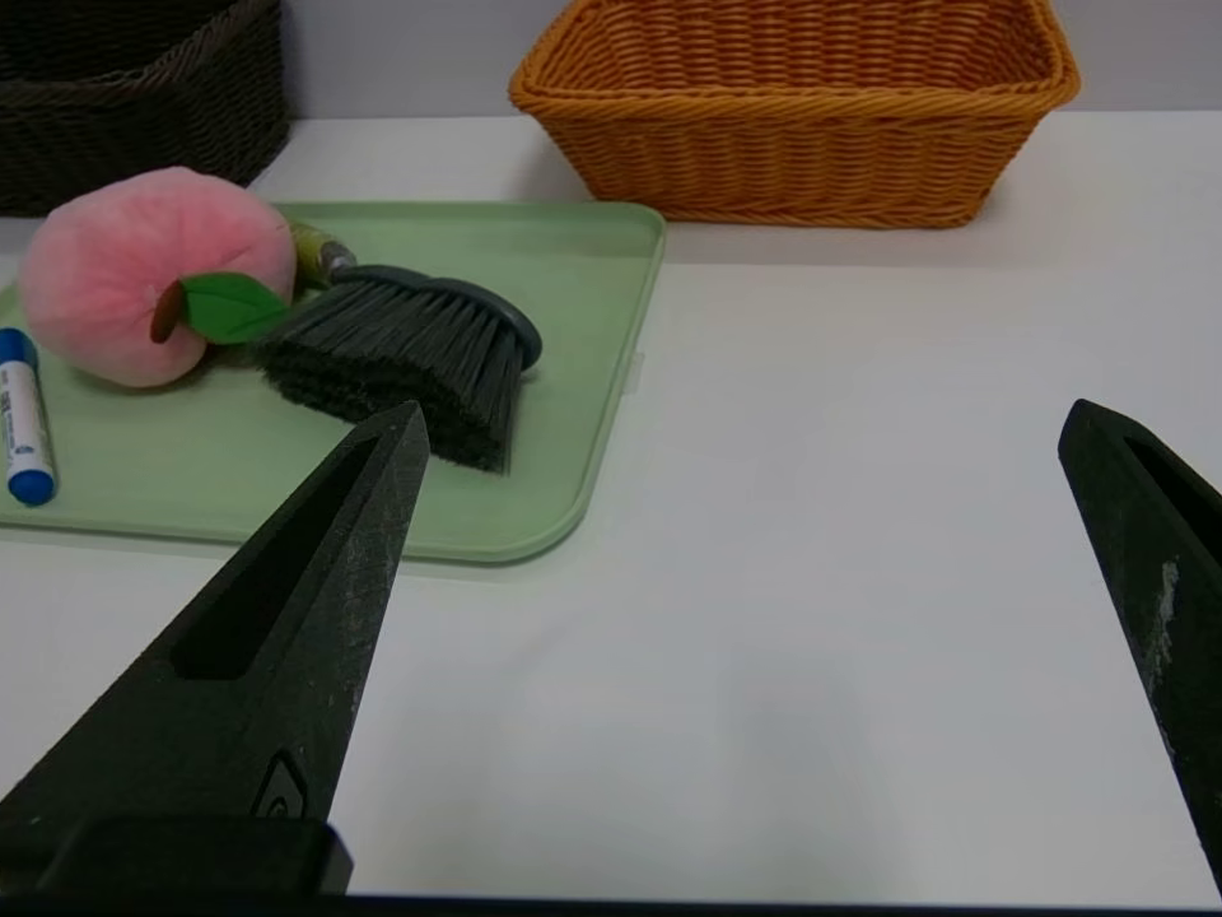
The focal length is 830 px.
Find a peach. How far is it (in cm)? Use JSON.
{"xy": [154, 274], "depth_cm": 37.7}
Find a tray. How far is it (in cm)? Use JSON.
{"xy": [563, 422], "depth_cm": 37.3}
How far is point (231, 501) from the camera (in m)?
0.354
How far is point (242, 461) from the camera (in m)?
0.370
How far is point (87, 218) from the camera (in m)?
0.370
